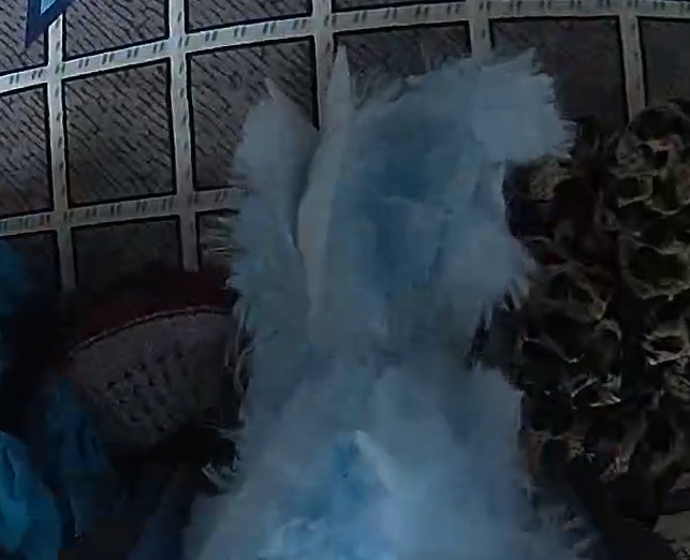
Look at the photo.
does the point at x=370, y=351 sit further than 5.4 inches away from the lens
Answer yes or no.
No

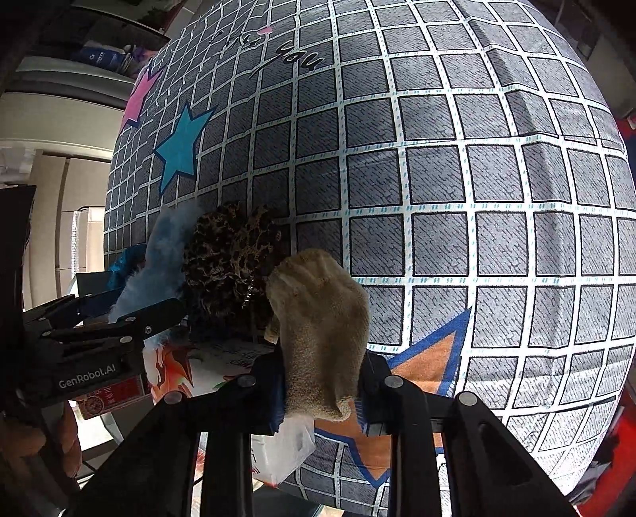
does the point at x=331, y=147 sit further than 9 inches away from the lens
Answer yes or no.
No

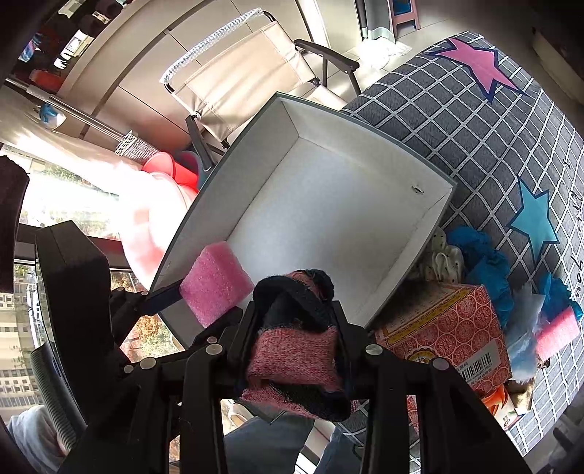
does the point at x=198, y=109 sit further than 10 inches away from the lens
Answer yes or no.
Yes

